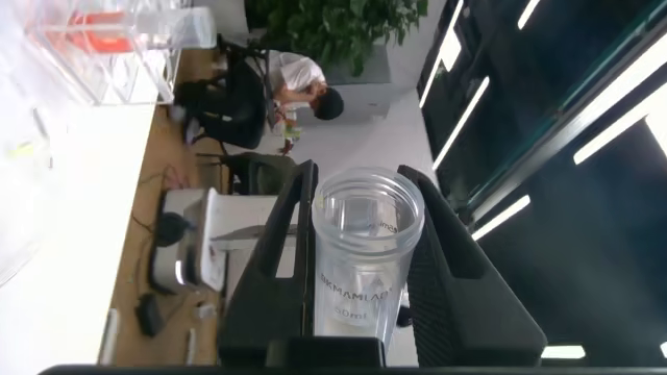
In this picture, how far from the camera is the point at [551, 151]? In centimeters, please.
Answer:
349 centimetres
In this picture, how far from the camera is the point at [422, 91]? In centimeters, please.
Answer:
540 centimetres
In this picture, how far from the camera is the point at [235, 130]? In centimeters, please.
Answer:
227 centimetres
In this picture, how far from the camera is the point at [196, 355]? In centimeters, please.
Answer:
240 centimetres
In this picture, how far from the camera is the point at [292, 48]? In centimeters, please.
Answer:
272 centimetres
